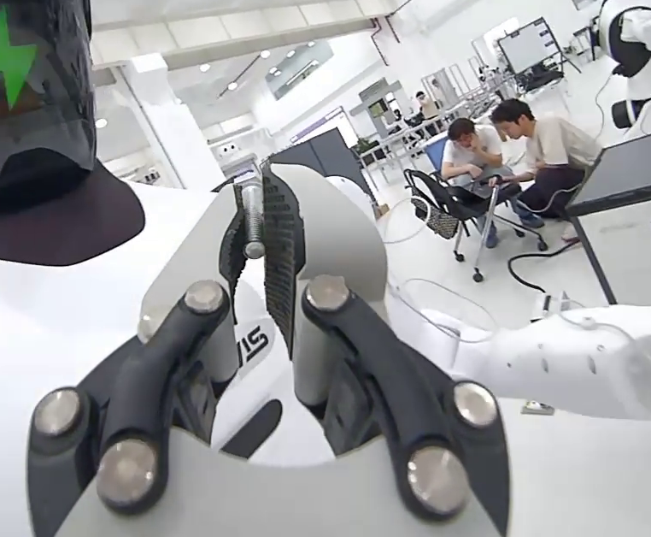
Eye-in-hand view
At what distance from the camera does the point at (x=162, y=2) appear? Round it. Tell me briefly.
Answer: Seen from the camera, the point at (x=162, y=2) lies at a depth of 493 centimetres.
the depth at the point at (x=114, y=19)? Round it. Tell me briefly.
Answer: In camera coordinates, the point at (x=114, y=19) has a depth of 446 centimetres.
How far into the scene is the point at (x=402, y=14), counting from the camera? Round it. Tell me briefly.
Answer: Relative to the camera, the point at (x=402, y=14) sits at a depth of 725 centimetres.
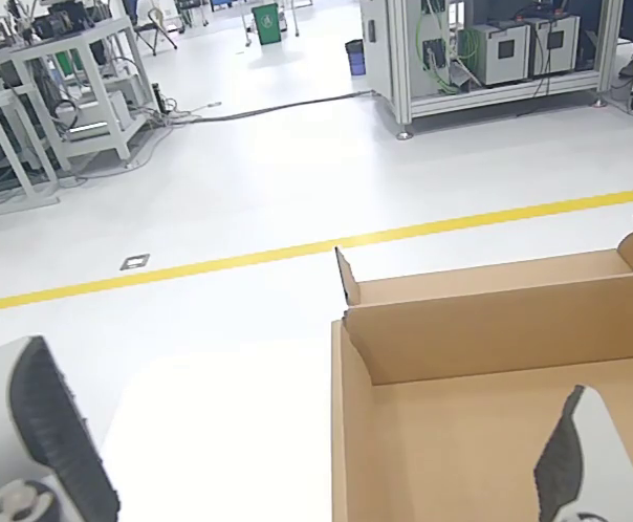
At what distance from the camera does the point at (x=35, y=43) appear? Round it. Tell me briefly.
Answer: Seen from the camera, the point at (x=35, y=43) lies at a depth of 352 centimetres.
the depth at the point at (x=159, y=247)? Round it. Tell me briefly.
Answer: In camera coordinates, the point at (x=159, y=247) has a depth of 251 centimetres.
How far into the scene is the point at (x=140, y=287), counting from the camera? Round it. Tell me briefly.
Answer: Relative to the camera, the point at (x=140, y=287) sits at a depth of 219 centimetres.
